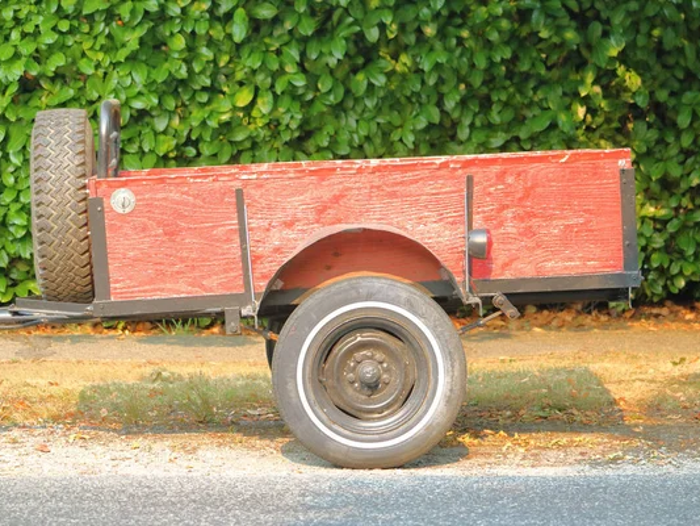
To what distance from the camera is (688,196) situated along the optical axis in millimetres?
16276

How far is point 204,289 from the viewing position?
34.9ft

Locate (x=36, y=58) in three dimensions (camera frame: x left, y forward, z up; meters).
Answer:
(1.81, 15.66, 1.18)

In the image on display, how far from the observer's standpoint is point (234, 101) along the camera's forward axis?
1554cm

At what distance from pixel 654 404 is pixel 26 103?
449 cm

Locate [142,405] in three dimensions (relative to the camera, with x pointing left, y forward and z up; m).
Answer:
(1.00, 13.10, -0.69)

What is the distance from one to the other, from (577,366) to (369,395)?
13.3 feet

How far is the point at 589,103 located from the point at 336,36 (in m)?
1.71

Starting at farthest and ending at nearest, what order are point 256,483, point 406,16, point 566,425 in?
point 406,16 > point 566,425 > point 256,483

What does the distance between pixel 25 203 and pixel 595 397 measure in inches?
160

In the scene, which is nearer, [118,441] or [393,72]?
[118,441]

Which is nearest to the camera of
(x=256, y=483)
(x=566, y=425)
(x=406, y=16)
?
(x=256, y=483)

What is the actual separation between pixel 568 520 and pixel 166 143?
7.17 metres

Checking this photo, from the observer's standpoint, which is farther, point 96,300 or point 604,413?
point 604,413

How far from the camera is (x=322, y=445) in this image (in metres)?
10.3

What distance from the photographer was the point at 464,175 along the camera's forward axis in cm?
1053

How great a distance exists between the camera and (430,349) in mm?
10322

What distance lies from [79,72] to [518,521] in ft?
24.6

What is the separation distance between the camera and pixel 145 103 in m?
15.4

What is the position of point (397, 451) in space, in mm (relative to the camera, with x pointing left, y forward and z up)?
(-178, 10243, -709)

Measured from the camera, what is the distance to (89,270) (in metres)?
11.0

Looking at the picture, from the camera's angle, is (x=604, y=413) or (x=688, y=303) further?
(x=688, y=303)

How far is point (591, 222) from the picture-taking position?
35.0 feet
